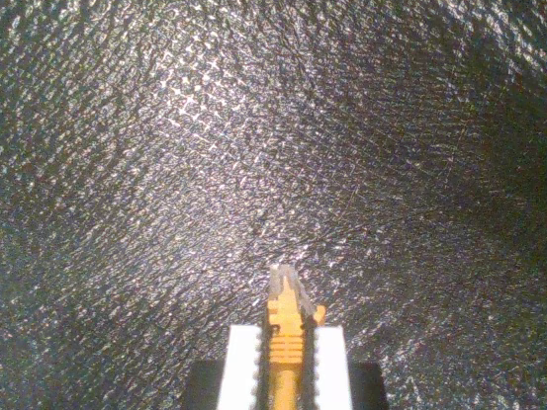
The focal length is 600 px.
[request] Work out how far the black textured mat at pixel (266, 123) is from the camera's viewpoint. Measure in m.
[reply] The camera is 0.374 meters from the black textured mat at pixel (266, 123).
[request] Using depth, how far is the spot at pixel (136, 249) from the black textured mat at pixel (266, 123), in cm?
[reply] Around 10.9 centimeters.
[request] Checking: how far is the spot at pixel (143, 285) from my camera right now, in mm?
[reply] Depth: 343 millimeters.
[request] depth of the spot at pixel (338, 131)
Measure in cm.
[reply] It's about 37.8 centimeters away.
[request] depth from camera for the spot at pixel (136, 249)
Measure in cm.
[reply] Approximately 34.8 centimeters.
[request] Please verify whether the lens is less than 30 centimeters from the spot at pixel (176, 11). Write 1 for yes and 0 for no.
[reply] 0
